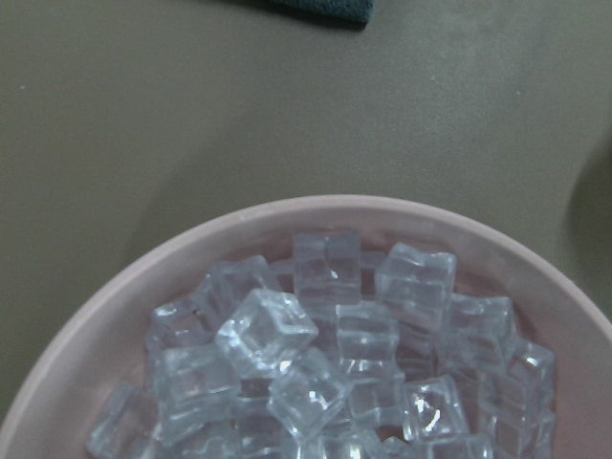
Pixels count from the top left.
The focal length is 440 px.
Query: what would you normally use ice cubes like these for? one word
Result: Cooling
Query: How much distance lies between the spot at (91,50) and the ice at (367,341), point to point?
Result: 19.8 centimetres
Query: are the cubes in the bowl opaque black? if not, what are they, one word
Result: Clear
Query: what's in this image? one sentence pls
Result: A pale pink round container full of clear, ice-like cubes sits on a grey-brown surface, with the edge of a dark teal item at the top.
